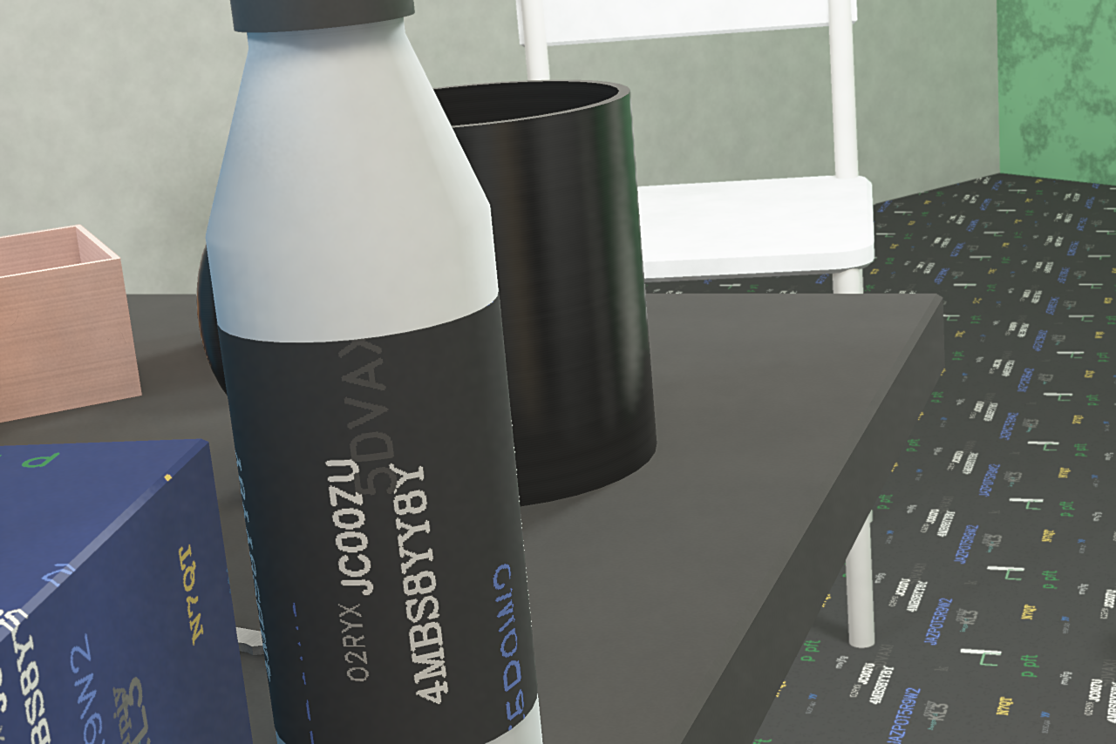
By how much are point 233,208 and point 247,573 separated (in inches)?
6.70

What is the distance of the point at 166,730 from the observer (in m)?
0.25

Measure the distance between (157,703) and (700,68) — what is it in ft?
12.65

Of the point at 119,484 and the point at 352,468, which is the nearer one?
the point at 119,484

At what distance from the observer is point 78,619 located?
223mm

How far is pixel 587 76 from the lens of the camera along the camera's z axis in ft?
12.59

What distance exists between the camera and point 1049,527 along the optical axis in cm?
230.7

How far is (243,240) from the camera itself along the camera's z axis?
29.0 centimetres

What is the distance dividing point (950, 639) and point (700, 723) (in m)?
1.72

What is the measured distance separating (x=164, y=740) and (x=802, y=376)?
34.6cm

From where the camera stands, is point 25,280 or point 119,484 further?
point 25,280

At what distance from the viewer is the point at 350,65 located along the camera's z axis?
0.945 feet

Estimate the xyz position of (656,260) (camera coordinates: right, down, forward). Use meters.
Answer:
(0.105, -0.119, 1.920)

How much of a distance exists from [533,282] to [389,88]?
6.73 inches

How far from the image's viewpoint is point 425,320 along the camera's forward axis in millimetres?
292

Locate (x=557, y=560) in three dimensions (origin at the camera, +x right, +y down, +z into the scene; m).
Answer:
(0.000, 0.045, 0.434)

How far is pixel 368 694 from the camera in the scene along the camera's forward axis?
1.005ft

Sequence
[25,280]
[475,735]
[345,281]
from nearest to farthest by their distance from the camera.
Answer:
[345,281]
[475,735]
[25,280]

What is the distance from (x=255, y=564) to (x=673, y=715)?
90 millimetres

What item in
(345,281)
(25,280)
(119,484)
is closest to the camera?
(119,484)

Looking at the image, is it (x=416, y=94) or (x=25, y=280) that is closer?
(x=416, y=94)

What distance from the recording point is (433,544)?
301mm

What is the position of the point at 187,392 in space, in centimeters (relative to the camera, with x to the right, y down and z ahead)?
(-12.5, 0.7, 60.9)
